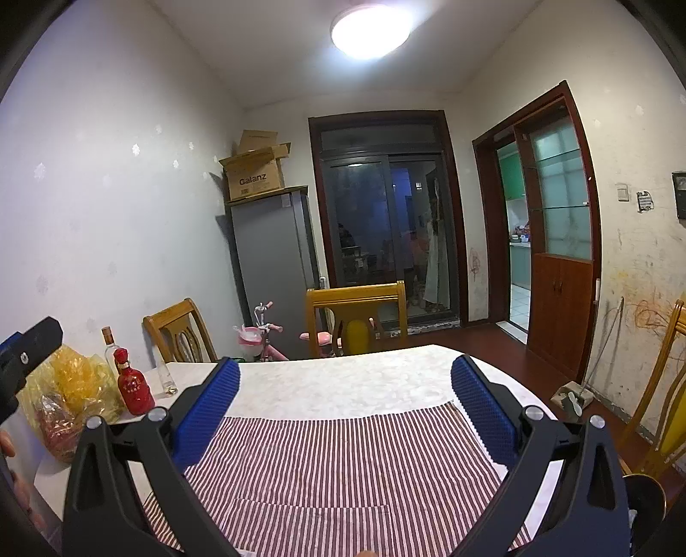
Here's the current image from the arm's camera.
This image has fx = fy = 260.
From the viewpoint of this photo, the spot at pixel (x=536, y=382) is 58.3in away.
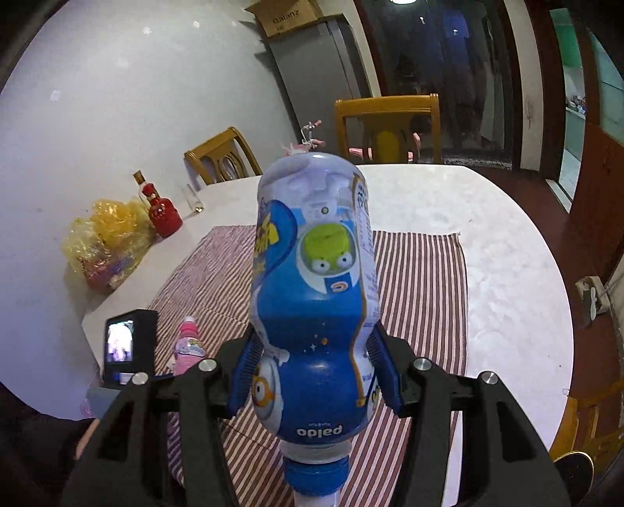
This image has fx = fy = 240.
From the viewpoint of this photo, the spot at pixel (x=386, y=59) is 65.4in away.
